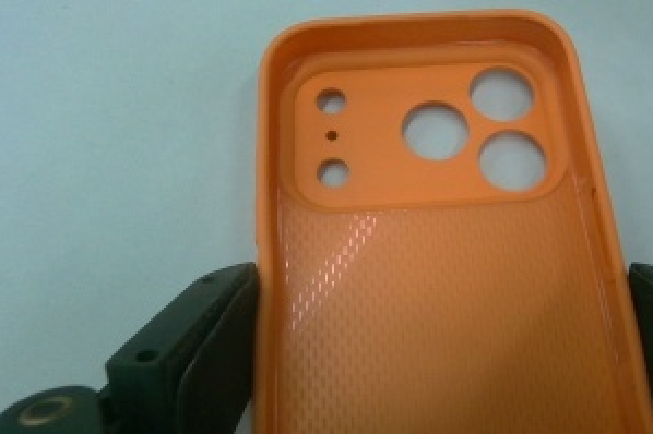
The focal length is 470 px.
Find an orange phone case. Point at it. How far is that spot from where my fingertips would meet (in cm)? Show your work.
Where the fingertips would meet: at (439, 289), depth ≈ 11.2 cm
Orange phone case: at (455, 406), depth ≈ 8.4 cm
Ahead = object depth − fingertip depth = 8.4 − 11.2 = -2.8 cm
Right of the fingertips ≈ 0.0 cm
Down from the fingertips ≈ 1.9 cm
Straight-line distance = √(ahead² + right² + down²) = √((-2.8)² + 0.0² + 1.9²) = 3.4 cm
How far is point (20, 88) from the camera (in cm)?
12.7
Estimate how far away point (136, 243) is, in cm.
11.1
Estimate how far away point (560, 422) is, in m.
0.08
